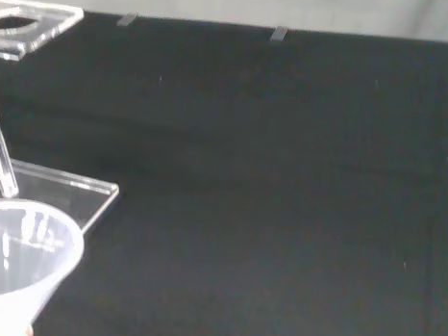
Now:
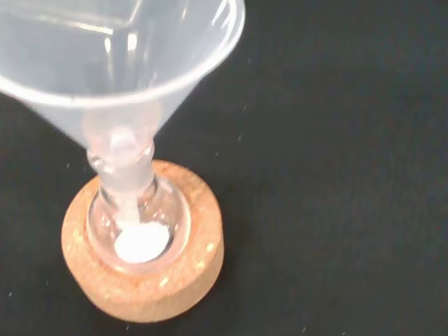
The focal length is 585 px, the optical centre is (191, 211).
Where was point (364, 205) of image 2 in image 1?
out of view
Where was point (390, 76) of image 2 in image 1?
[252, 304]
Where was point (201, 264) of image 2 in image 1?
out of view
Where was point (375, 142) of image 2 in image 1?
out of view
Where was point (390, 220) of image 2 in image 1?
out of view
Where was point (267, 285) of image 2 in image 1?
out of view
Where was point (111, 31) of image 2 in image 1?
[13, 259]
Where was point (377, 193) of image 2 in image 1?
out of view
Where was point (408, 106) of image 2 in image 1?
[260, 328]
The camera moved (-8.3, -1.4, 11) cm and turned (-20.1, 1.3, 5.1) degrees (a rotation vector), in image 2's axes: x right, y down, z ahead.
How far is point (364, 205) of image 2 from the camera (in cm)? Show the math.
Match in image 1: out of view, so can't triangulate
Estimated depth: about 31.4 cm
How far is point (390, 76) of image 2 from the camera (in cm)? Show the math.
Match in image 1: (252, 304)
Lens distortion: small
With the camera's turn undone = (252, 304) rotated by (20.1, -1.3, -5.1) degrees = (238, 92)
Shift in x = 238 - 390 = -152 px
Pixels from centre = 238 - 191 = 47 px
Depth = (focal length * move right - pixels from centre * move ahead) / shift = (585 * (-8.3) - 47 * 11) / (-152) = (-4855.5 - 517) / (-152) = -5372.5 / (-152) = 35.3 cm
